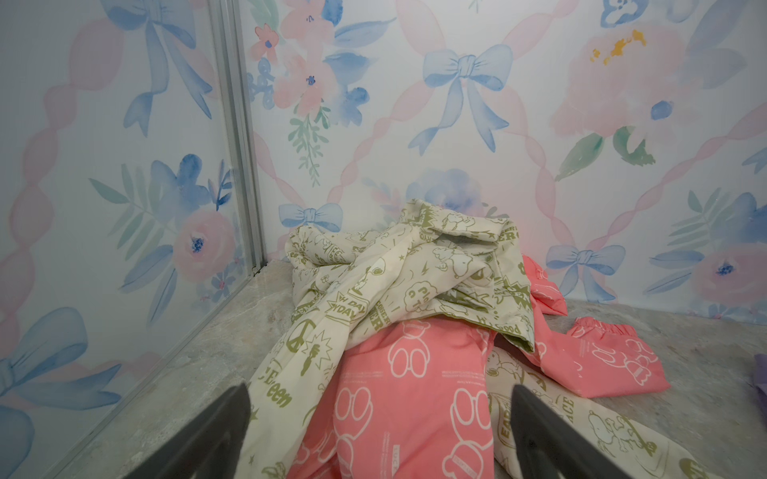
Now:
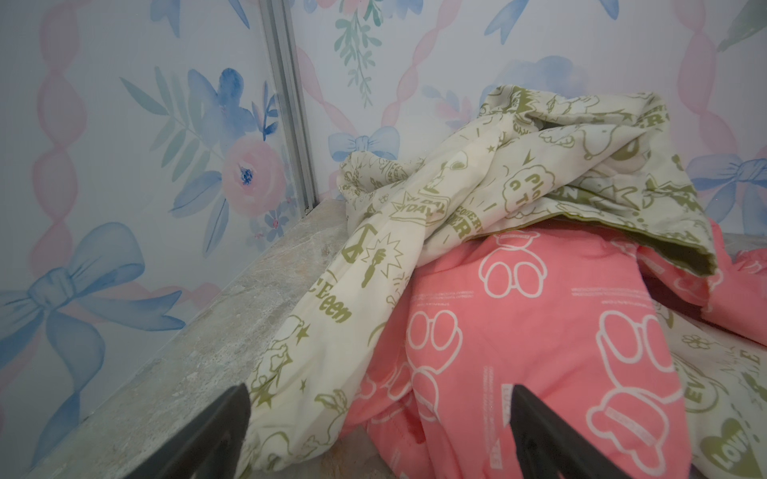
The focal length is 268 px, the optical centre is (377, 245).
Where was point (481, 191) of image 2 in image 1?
[393, 291]
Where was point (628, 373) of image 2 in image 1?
[466, 431]
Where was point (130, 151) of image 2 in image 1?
[88, 239]
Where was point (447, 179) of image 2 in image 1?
[369, 282]
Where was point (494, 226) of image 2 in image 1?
[401, 318]
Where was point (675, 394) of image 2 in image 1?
[489, 443]
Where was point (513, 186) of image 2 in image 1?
[411, 294]
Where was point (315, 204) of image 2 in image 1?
[263, 263]
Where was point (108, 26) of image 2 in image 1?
[84, 138]
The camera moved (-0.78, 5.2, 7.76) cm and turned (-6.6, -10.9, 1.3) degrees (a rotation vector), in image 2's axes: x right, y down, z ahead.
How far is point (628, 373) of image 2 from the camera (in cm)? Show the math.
Match in image 1: (466, 431)
Lens distortion: small, but non-square pixels can throw off triangulation
Estimated depth ≈ 12.5 cm
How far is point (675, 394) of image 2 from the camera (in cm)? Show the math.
Match in image 1: (489, 443)
Lens distortion: small, but non-square pixels can throw off triangulation
Estimated depth ≈ 11.9 cm
